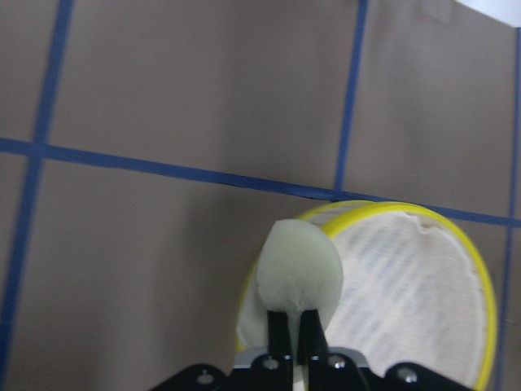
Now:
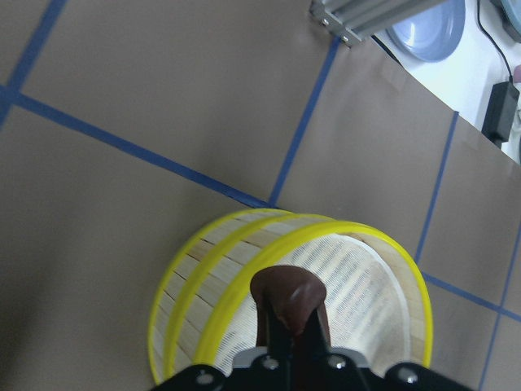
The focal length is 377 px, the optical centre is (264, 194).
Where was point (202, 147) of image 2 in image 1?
[248, 148]
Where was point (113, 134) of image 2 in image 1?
[153, 161]
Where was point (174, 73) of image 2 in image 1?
[199, 76]
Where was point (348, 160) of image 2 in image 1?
[410, 118]
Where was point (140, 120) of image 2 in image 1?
[177, 138]
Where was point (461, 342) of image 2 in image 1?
out of view
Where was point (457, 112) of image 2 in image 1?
[518, 29]
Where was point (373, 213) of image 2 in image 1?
[452, 170]
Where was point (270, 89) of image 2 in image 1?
[305, 63]
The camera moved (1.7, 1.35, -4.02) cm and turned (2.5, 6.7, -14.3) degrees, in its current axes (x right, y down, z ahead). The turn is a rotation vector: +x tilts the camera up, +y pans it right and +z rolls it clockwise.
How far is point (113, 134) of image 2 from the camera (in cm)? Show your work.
Same point in image 1: (153, 161)
Lens distortion: small
Corrected for the turn = (153, 161) rotated by (-2.5, -6.7, 14.3) degrees = (114, 143)
Disparity in y = 143 - 134 = 9 px, too small to triangulate
Depth ≈ 31.6 cm
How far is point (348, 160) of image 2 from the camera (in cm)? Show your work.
Same point in image 1: (410, 118)
Lens distortion: small
Corrected for the turn = (410, 118) rotated by (-2.5, -6.7, 14.3) degrees = (372, 169)
Disparity in x = 372 - 348 = 24 px
Pixels from centre = 372 - 264 = 108 px
Depth = (focal length × move right - pixels from centre × move ahead) / disparity = (377 × 1.7 - 108 × (-4.02)) / 24 = (640.9 - (-434.16)) / 24 = 1075.06 / 24 = 44.8 cm
